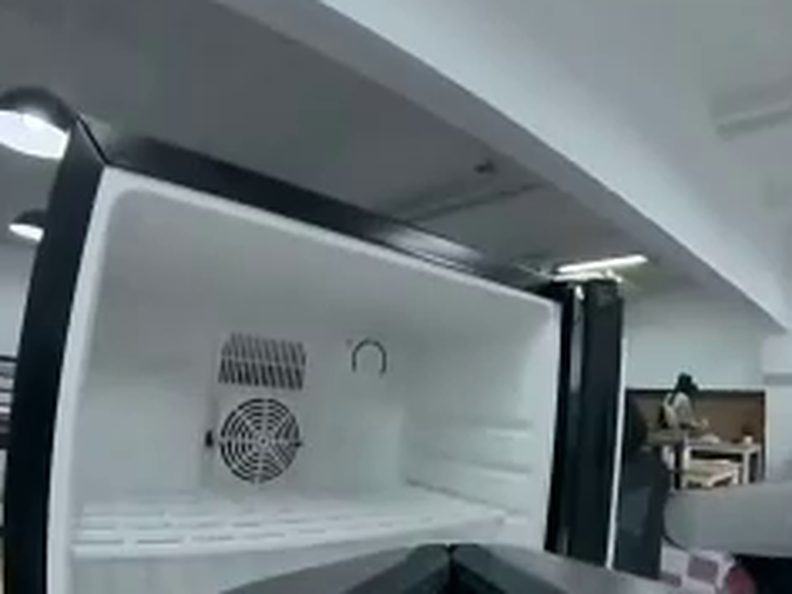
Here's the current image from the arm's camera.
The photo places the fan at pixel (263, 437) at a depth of 46 cm.
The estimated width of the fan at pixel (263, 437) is 8 cm.
